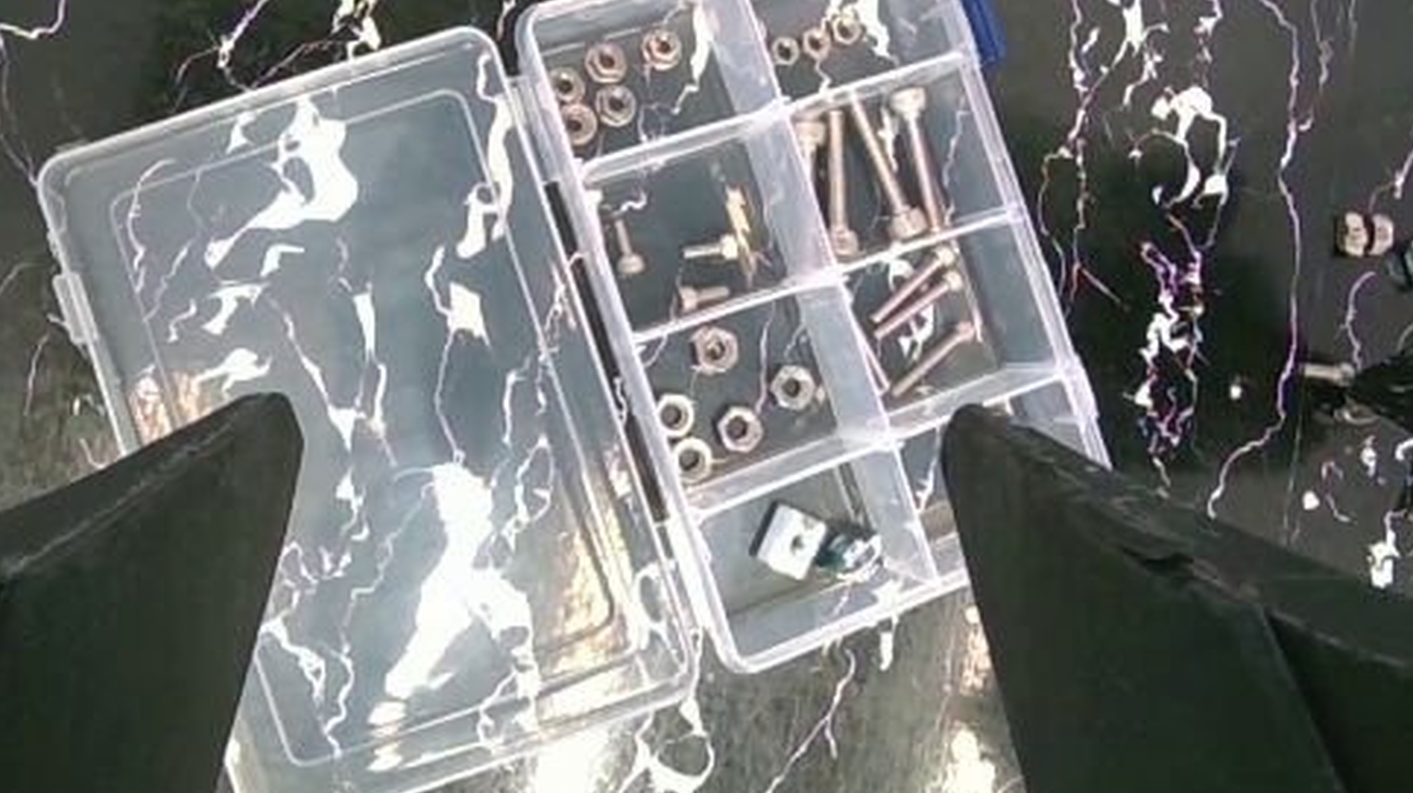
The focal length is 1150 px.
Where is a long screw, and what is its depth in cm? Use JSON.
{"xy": [908, 223], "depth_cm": 37.0}
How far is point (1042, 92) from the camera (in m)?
0.395
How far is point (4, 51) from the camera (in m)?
0.328
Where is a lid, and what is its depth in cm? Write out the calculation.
Position in the image: (329, 238)
Opposite edges: (250, 95), (477, 769)
Size in the image = sqrt((477 - 250)^2 + (769 - 95)^2) = 711 px
True size ≈ 21.2 cm
Distance = focal length * true size / size in the image = 1150 * 21.2 / 711 = 34.3 cm
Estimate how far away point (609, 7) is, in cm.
33.7
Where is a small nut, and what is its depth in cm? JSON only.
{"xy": [604, 57], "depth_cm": 36.1}
